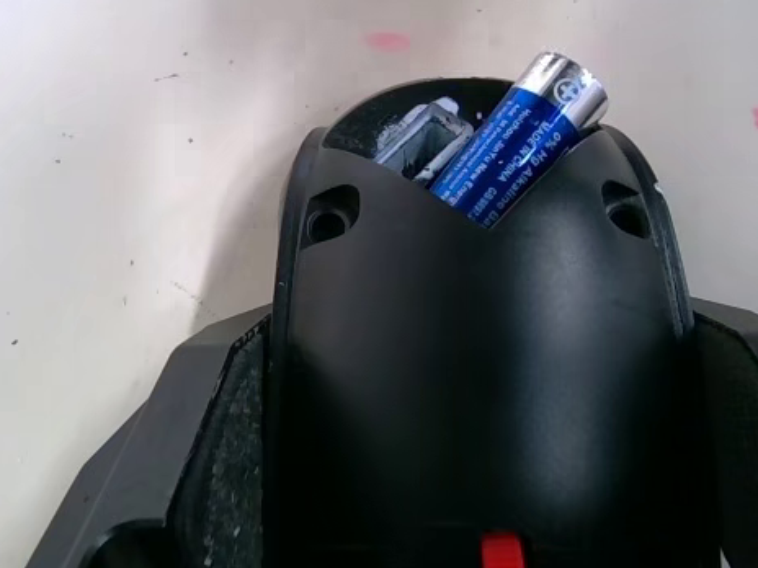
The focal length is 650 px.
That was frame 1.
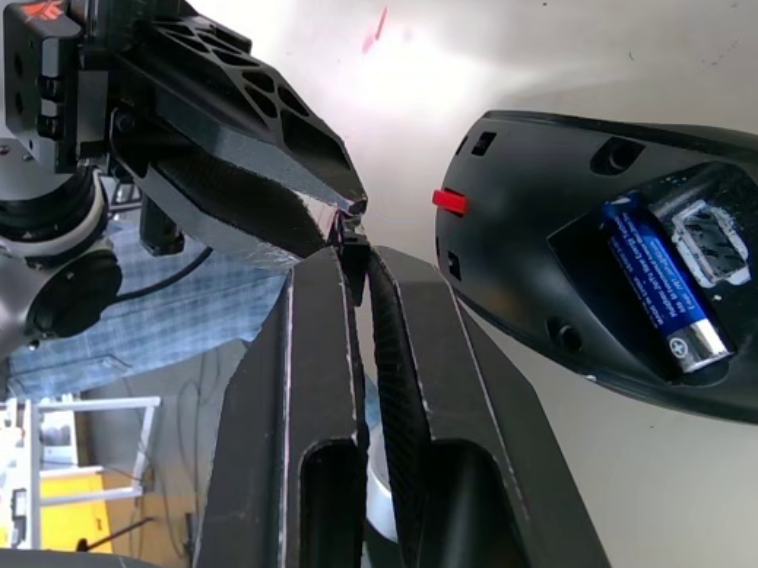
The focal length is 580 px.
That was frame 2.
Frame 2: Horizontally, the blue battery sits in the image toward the right.
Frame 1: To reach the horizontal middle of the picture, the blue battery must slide left.
